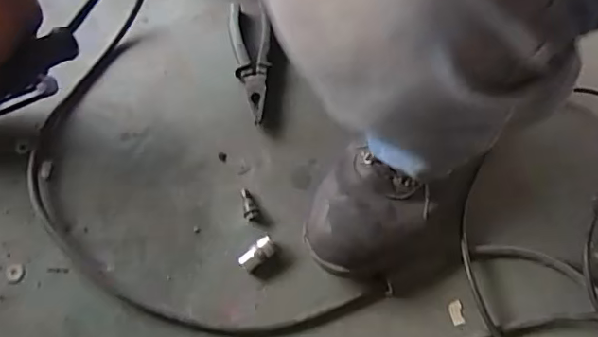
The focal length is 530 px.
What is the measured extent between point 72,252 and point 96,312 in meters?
0.067

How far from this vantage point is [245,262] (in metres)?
0.560

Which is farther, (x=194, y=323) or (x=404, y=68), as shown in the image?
(x=194, y=323)

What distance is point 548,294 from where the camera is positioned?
1.855 feet

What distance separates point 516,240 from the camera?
589 millimetres

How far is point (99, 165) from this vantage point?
23.80 inches

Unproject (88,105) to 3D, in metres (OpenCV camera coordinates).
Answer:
(-0.254, -0.078, 0.626)

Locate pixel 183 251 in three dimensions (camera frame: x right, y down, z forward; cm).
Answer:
(-12.3, 8.4, 57.5)

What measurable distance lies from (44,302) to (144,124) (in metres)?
0.213

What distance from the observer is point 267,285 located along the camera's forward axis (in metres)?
0.566

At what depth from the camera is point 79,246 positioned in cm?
56.9

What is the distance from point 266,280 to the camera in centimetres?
56.4

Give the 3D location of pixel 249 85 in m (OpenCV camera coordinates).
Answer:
(-0.061, -0.103, 0.632)

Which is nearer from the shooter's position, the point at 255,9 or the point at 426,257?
the point at 426,257

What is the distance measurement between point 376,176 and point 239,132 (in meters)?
0.173

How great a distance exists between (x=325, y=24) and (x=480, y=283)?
45.4 cm

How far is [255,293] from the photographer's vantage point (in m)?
0.564

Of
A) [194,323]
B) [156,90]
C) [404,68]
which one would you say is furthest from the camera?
[156,90]

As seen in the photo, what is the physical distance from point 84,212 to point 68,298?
8.8 cm

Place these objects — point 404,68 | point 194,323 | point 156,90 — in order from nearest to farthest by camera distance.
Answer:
point 404,68
point 194,323
point 156,90

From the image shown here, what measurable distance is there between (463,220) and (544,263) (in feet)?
0.300

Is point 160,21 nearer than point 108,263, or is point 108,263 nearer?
point 108,263

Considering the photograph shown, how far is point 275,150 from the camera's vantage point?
0.617m
